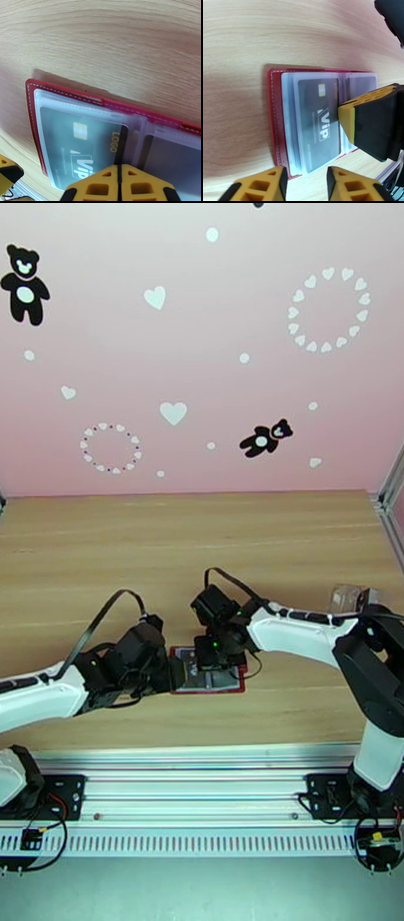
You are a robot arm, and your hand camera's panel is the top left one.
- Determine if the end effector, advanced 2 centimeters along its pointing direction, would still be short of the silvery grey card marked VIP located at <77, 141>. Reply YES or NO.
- NO
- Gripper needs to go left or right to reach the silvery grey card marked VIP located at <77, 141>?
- left
